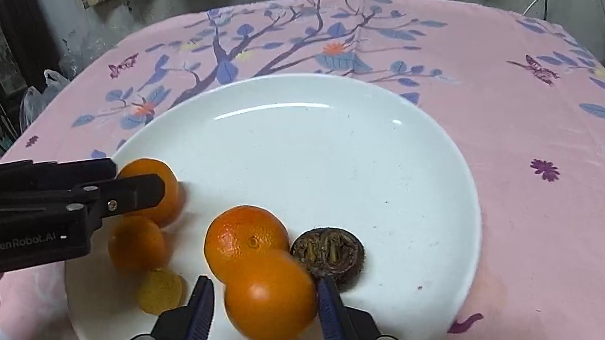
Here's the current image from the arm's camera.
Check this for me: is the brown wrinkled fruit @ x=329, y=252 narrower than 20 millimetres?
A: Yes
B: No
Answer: B
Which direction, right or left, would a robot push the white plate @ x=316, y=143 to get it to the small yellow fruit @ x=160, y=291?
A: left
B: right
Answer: A
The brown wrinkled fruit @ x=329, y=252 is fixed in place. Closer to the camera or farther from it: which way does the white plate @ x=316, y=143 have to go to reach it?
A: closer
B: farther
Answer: A
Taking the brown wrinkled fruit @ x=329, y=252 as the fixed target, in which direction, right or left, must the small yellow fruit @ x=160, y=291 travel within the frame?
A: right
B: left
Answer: A
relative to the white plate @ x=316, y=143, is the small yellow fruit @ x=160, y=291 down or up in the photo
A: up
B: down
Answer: B
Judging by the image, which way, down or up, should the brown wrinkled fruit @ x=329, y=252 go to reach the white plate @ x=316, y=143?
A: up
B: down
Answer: A
